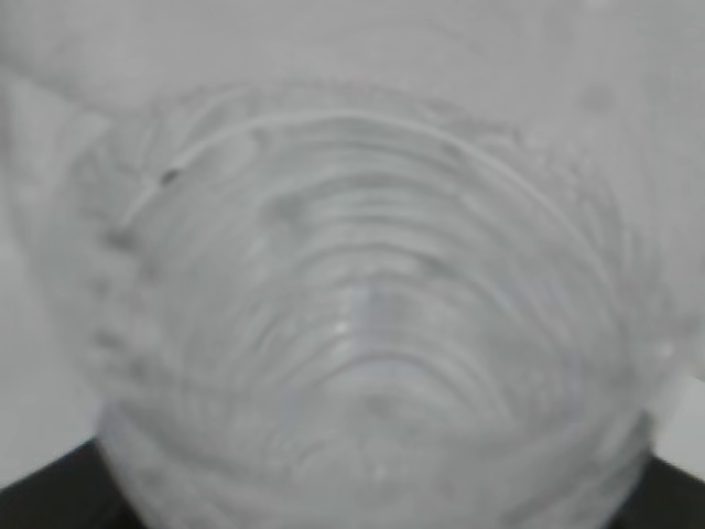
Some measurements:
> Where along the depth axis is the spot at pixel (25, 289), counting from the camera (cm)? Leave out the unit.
34.3
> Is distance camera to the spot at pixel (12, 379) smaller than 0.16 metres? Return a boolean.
False
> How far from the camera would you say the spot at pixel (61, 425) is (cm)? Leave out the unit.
27.6
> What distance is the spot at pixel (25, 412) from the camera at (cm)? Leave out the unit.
27.9
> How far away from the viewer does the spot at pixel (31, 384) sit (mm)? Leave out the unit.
293
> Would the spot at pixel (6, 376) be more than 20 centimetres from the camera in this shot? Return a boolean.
True
